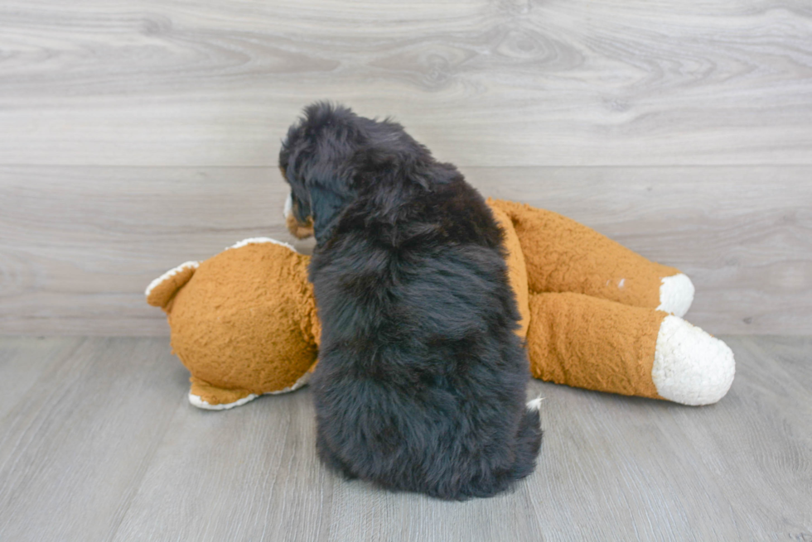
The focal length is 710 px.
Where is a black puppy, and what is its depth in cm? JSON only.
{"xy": [408, 314], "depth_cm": 53.9}
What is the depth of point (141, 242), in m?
0.791
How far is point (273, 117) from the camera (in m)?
0.739
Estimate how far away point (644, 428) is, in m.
0.659
